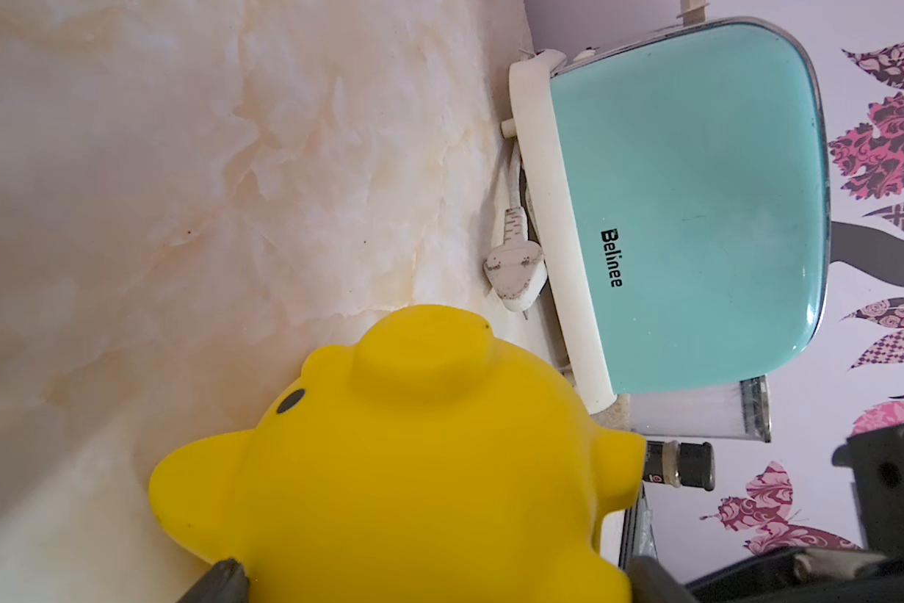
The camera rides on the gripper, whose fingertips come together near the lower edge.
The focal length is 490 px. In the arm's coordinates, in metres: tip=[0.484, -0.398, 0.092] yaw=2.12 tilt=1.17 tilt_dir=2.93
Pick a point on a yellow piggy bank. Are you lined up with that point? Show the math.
Yellow piggy bank: pixel (404, 468)
Spot straight below the gripper: (428, 588)
Offset right in the picture ≈ -0.006 m
Offset up in the picture ≈ 0.021 m
Picture right, in the arm's axes = (cos(yaw), sin(yaw)) = (cos(2.12), sin(2.12)) = (-0.522, 0.853)
Picture up, in the arm's axes = (-sin(yaw), cos(yaw)) = (-0.853, -0.522)
Move = offset right × picture right + offset up × picture up = -0.006 × (-0.522, 0.853) + 0.021 × (-0.853, -0.522) = (-0.015, -0.016) m
Goal = tip + move = (0.484, -0.398) + (-0.015, -0.016) = (0.469, -0.414) m
Length of the move = √((-0.015)² + (-0.016)²) = 0.022 m
Lined up (within 0.02 m)? 0.022 ≥ 0.02, so no
